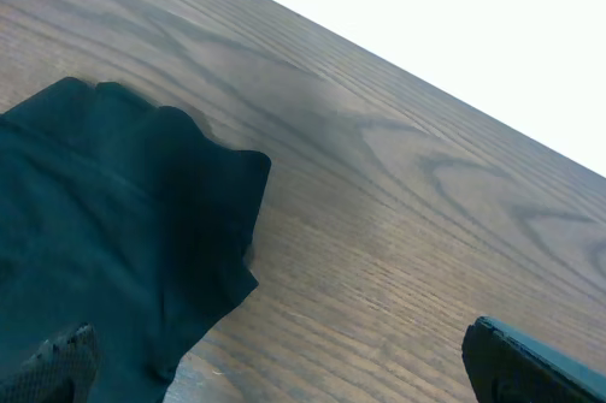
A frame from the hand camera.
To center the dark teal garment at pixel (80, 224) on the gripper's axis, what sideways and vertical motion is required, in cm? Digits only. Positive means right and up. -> [-12.4, -4.6]
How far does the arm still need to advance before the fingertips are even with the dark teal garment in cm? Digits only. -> 13.8
